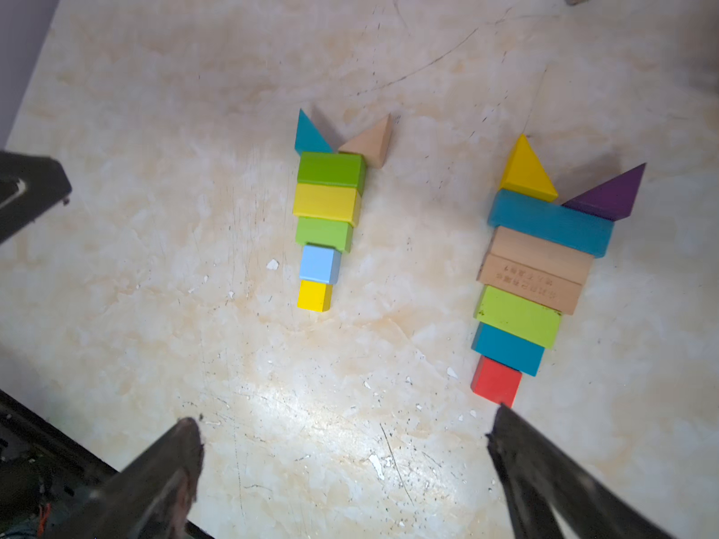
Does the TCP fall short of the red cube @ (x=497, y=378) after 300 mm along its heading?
no

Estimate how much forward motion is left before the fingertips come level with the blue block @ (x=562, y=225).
approximately 177 mm

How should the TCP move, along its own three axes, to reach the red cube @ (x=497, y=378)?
right: 123 mm; down: 106 mm; forward: 122 mm

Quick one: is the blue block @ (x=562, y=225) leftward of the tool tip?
no

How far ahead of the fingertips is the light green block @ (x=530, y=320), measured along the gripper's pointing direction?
approximately 142 mm

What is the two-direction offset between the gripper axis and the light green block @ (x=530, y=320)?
right: 150 mm; down: 66 mm

